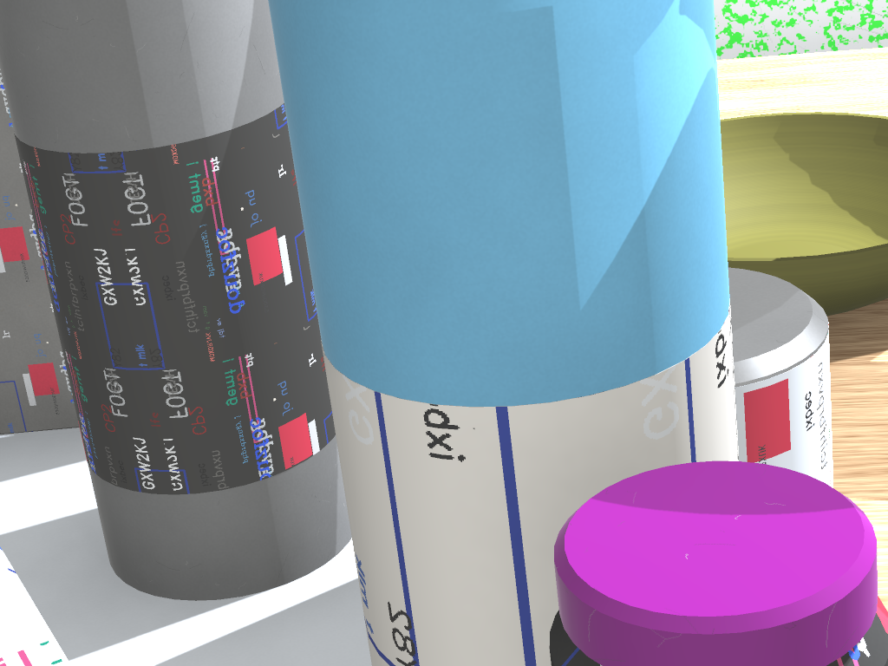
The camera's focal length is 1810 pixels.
- Depth estimate for the spot at pixel x=767, y=658, please. [inches] A rough figure will do.
= 11
- Depth estimate for the spot at pixel x=760, y=85, please. [inches] A rough figure will do.
= 41
- Depth estimate for the spot at pixel x=341, y=172, please. [inches] A rough figure will do.
= 14
- Depth estimate for the spot at pixel x=677, y=193, please. [inches] A rough figure will do.
= 14
- Depth estimate for the spot at pixel x=577, y=597, please. [inches] A rough figure will do.
= 12
